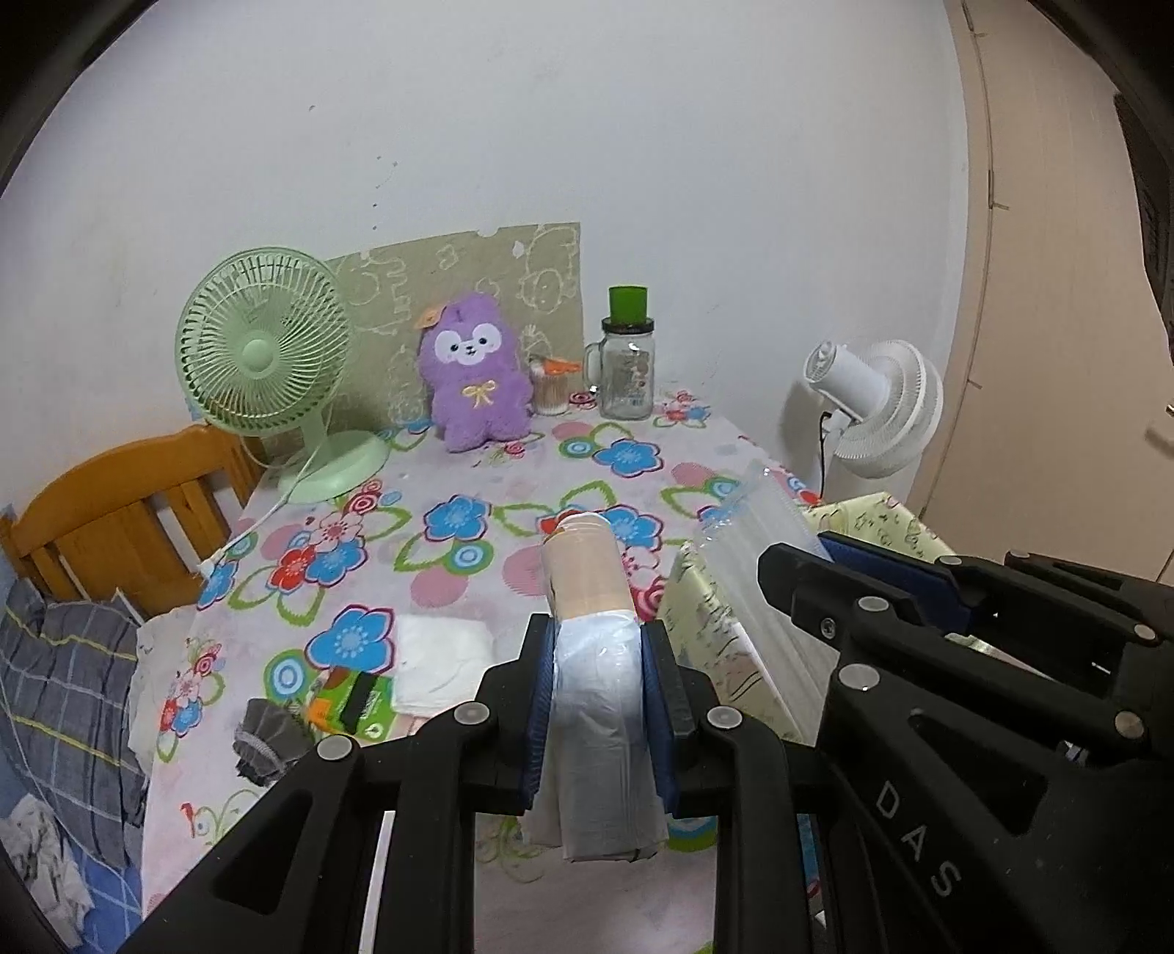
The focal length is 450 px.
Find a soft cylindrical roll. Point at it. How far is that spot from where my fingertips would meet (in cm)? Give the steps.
Where the fingertips would meet: pixel (591, 630), depth ≈ 13.1 cm
Soft cylindrical roll: pixel (587, 569), depth ≈ 12.5 cm
Ahead = object depth − fingertip depth = 12.5 − 13.1 = -0.6 cm
Right of the fingertips ≈ -0.1 cm
Down from the fingertips ≈ -1.9 cm
Total distance = √(ahead² + right² + down²) = √((-0.6)² + (-0.1)² + (-1.9)²) = 2.0 cm
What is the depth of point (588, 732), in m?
0.10
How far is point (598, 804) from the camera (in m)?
0.09
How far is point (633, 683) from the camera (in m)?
0.10
